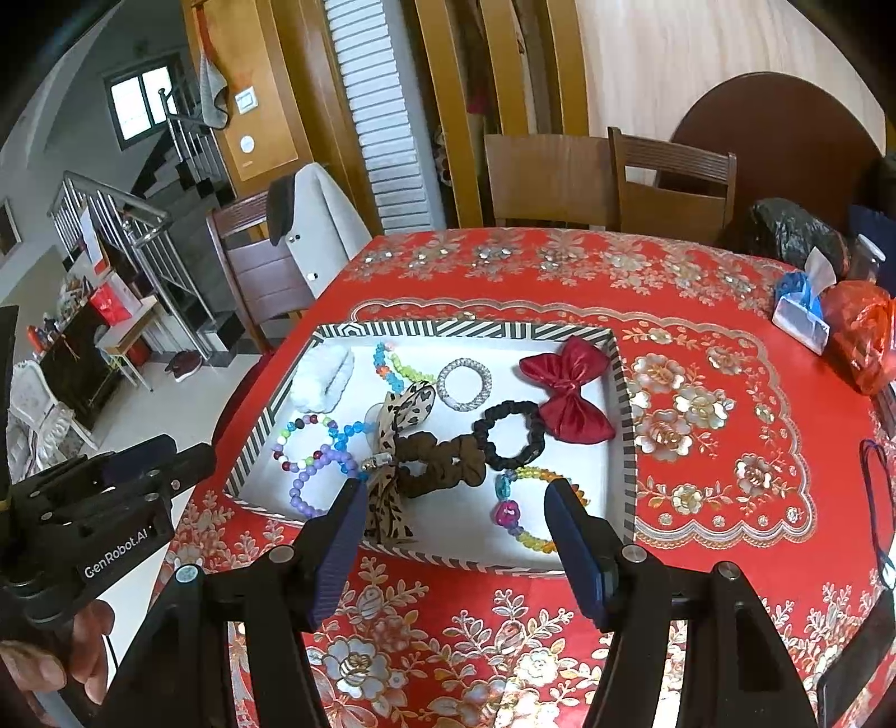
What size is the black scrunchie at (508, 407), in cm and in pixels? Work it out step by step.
Actual span ≈ 5.8 cm
Opposite edges: (479, 448), (543, 421)
Span in the image = √((543 − 479)² + (448 − 421)²) = 69 px
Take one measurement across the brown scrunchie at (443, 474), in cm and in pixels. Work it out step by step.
Actual span ≈ 4.2 cm
Opposite edges: (434, 436), (444, 489)
Span in the image = √((444 − 434)² + (489 − 436)²) = 54 px
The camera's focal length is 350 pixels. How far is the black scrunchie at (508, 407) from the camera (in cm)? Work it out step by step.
Distance from the camera = focal length × actual span / span in the image = 350 × 5.8 / 69 = 29.4 cm
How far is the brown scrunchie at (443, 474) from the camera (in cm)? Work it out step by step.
Distance from the camera = focal length × actual span / span in the image = 350 × 4.2 / 54 = 27.2 cm
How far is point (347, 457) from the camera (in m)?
0.298
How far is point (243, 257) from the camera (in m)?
0.824
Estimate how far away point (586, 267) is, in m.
0.452
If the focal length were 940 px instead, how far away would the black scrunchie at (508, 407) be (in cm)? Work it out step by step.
Distance from the camera = focal length × actual span / span in the image = 940 × 5.8 / 69 = 79.0 cm
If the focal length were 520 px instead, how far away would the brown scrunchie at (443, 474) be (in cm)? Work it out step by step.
Distance from the camera = focal length × actual span / span in the image = 520 × 4.2 / 54 = 40.4 cm
